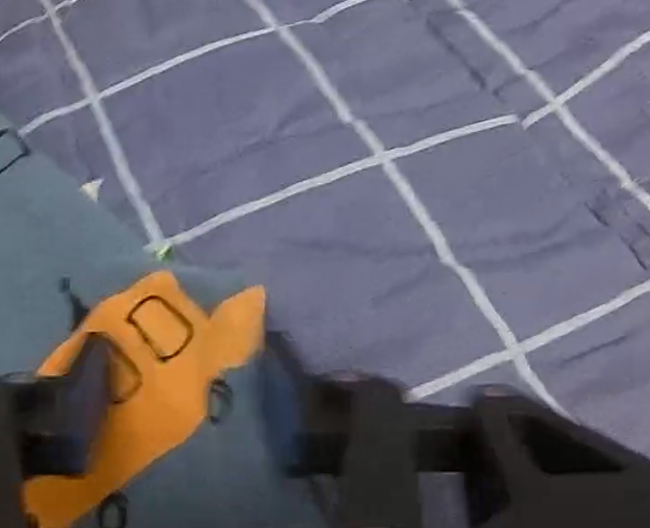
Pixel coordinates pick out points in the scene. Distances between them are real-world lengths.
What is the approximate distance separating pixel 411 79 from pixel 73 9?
15.5 cm

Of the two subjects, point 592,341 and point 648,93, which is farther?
point 648,93

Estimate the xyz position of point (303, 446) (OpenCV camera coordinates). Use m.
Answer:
(-0.002, 0.027, 0.098)

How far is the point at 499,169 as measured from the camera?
21.0 cm

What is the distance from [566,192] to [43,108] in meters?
0.193

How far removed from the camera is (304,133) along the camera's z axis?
0.222m

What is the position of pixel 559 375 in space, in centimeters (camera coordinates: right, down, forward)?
(6.5, 3.1, 17.7)

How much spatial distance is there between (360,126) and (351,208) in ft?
0.105

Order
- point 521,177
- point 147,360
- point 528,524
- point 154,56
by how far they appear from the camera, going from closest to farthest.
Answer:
point 528,524 → point 147,360 → point 521,177 → point 154,56

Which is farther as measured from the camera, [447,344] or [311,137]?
[311,137]

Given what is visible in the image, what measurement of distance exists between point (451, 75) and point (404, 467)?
6.98 inches

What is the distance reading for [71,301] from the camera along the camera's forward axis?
0.605 feet

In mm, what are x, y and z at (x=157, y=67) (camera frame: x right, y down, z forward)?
(-63, -75, 244)

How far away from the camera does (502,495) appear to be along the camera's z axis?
73 mm

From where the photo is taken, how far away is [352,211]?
0.207 meters

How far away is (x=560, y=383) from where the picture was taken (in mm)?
176

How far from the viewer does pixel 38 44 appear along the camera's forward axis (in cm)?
26.2

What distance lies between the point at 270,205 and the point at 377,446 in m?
0.133

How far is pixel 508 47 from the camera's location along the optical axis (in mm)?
231

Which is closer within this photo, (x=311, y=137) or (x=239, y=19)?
(x=311, y=137)

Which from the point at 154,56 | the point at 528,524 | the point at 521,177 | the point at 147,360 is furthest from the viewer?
the point at 154,56

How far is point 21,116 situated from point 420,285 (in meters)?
0.166

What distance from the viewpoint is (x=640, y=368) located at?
0.175 metres
